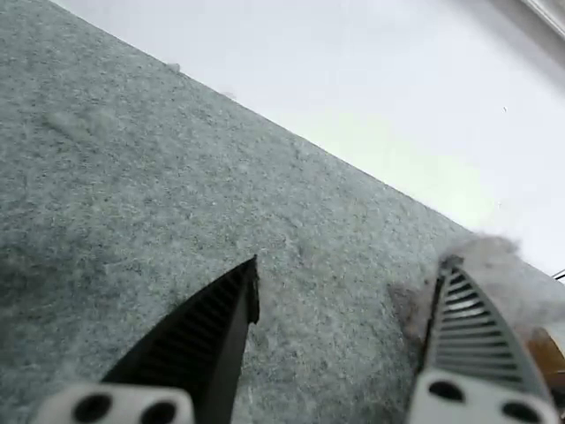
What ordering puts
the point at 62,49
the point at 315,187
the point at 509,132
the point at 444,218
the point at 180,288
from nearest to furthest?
the point at 180,288 → the point at 62,49 → the point at 315,187 → the point at 509,132 → the point at 444,218

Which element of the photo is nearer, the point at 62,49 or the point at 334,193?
the point at 62,49

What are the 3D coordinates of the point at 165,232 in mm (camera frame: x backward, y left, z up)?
(-262, 76, -13)

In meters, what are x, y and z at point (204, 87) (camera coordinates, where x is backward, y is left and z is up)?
(-0.429, 0.083, 0.134)

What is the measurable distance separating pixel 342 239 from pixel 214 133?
6.19 inches

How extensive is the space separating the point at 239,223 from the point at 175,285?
0.09 metres

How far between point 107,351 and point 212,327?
0.12 metres

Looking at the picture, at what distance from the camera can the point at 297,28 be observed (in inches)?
15.80

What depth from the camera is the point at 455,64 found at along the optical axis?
1.402 feet

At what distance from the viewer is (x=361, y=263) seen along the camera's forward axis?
14.37 inches

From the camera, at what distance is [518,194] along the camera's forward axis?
54.3cm

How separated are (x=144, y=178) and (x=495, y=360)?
25.4cm

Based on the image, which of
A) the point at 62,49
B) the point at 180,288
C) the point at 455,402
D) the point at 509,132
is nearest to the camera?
the point at 455,402

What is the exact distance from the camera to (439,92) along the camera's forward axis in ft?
1.46

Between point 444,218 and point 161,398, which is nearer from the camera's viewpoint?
point 161,398

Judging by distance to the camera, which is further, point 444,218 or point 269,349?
point 444,218

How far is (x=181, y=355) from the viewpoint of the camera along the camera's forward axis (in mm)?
89

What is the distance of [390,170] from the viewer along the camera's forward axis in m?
0.51

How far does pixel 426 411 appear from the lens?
6.8 cm

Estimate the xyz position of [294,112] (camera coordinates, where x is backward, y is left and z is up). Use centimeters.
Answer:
(-45.8, -1.5, 11.5)

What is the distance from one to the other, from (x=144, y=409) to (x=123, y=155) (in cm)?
25.0

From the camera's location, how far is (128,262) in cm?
23.1
